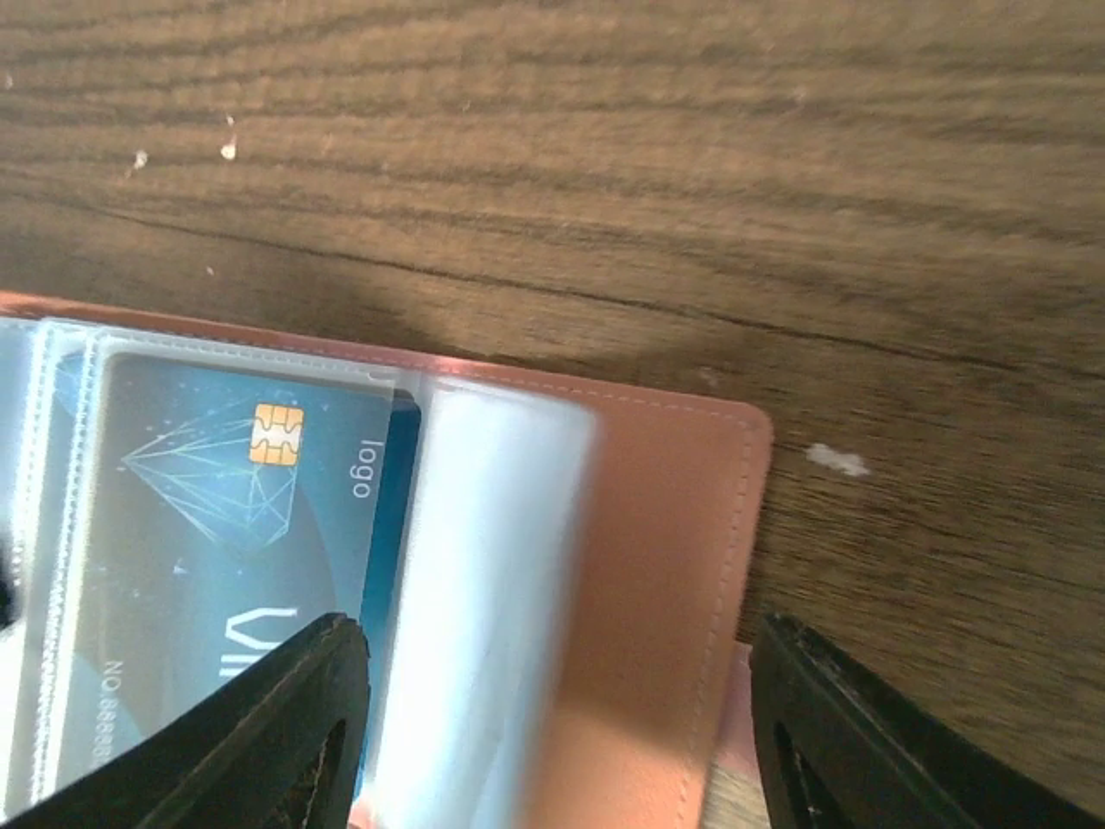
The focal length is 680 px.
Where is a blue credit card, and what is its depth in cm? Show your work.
Position in the image: (235, 508)
Edge pixels: (84, 567), (391, 610)
Span in the image = sqrt((391 - 84)^2 + (610 - 567)^2) = 310 px
Real span: about 5.4 cm
Depth = focal length * real span / span in the image = 680 * 5.4 / 310 = 11.8 cm
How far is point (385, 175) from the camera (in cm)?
15.0
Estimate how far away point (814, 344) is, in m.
0.11
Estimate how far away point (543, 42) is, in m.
0.14
